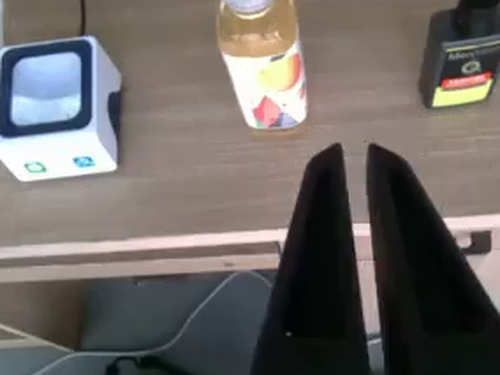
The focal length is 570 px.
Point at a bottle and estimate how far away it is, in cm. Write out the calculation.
Location: (257, 20)
Endpoints: (221, 46), (298, 36)
Size in pixels = √((298 - 221)² + (46 - 36)²) = 78 px
Real size ≈ 5.8 cm
Depth = focal length · real size / size in pixels = 570 · 5.8 / 78 = 42.4 cm
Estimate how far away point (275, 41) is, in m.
0.423
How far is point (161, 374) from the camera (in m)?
1.128
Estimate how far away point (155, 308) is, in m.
1.185
